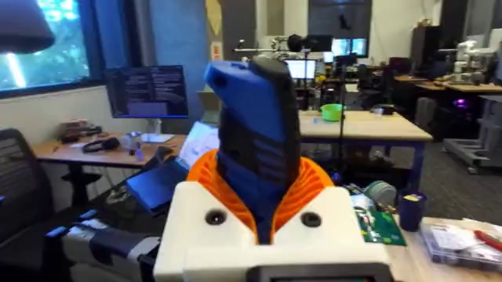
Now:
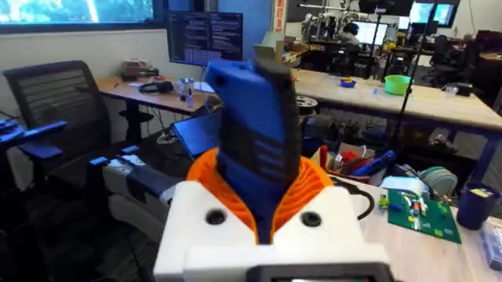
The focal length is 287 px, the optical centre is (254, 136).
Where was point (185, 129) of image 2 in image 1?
[138, 183]
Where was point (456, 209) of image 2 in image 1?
[397, 216]
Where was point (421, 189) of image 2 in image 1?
[367, 204]
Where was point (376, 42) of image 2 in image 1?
[308, 76]
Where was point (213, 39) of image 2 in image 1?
[156, 91]
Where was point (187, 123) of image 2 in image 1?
[140, 176]
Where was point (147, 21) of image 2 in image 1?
[83, 80]
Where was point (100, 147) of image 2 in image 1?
[42, 219]
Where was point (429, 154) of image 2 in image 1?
[371, 170]
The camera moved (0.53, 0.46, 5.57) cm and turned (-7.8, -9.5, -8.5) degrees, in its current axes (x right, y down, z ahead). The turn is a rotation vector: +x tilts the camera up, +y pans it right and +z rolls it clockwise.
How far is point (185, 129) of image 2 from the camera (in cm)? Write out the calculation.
Match in image 1: (138, 183)
Lens distortion: small
Without the rotation = (138, 183) rotated by (7.8, 9.5, 8.5) degrees = (189, 129)
Disparity in x = 189 − 185 = 4 px, too small to triangulate
Depth by eye ≈ 122.6 cm
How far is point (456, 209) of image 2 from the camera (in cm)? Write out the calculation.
Match in image 1: (397, 216)
Lens distortion: small
Without the rotation = (397, 216) rotated by (7.8, 9.5, 8.5) degrees = (444, 206)
Disparity in x = 444 − 456 = -12 px
Pixels from centre = 444 − 254 = 190 px
Depth = (focal length × move right − pixels from centre × move ahead) ÷ disparity = (287 × 0.53 − 190 × 5.57) ÷ (-12) = (152.11 − 1058.3) ÷ (-12) = -906.19 ÷ (-12) = 75.5 cm
